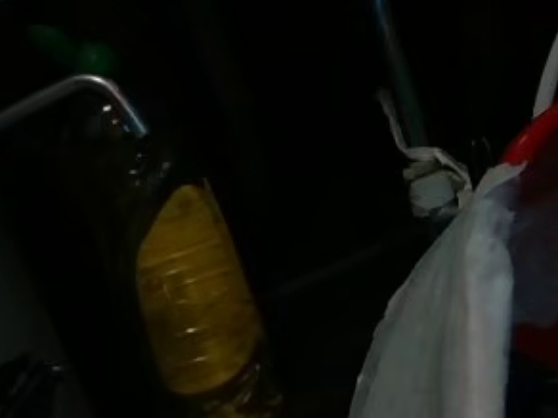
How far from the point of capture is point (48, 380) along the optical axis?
0.316 feet

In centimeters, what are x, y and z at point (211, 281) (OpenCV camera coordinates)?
(-4.3, 4.6, 48.9)

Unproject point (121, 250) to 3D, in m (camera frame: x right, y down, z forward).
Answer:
(-0.097, 0.025, 0.470)

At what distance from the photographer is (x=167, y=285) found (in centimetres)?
48.2

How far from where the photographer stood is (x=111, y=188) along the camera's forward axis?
45.8 centimetres

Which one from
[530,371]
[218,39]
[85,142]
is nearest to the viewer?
[530,371]

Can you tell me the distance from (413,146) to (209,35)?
0.526 feet

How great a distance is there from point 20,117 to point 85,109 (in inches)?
4.09

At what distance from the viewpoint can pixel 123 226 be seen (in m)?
0.466

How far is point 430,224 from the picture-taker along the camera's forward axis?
0.557 meters

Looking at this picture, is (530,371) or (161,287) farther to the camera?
(161,287)

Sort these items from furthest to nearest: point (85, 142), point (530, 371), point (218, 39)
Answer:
point (218, 39)
point (85, 142)
point (530, 371)

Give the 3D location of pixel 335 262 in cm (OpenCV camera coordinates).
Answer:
(4.1, 4.0, 58.5)

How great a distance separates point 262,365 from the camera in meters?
0.505

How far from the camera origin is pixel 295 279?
22.52 inches

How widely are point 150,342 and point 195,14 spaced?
0.736 ft

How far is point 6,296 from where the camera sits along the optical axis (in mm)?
381

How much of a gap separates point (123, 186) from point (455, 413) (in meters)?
0.397

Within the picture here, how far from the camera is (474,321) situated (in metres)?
0.082

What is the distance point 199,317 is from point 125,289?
51mm

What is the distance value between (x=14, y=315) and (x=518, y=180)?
33.3cm
